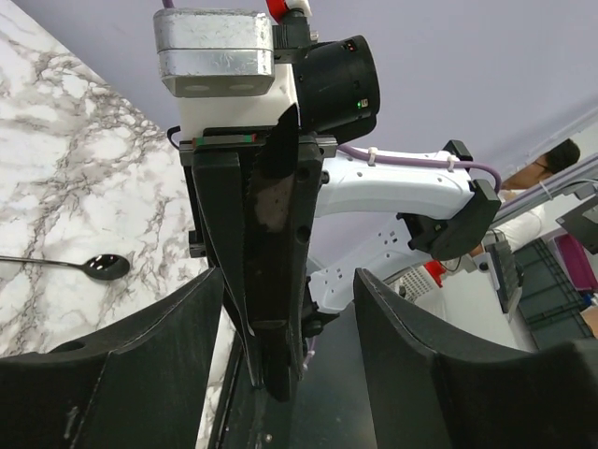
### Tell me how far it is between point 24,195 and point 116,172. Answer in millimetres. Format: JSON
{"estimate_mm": 149}

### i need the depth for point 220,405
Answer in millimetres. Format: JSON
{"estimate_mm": 522}

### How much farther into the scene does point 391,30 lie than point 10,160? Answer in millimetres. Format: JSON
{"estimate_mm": 166}

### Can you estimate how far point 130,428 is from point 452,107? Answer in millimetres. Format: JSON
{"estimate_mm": 770}

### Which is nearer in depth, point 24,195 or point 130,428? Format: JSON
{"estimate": "point 130,428"}

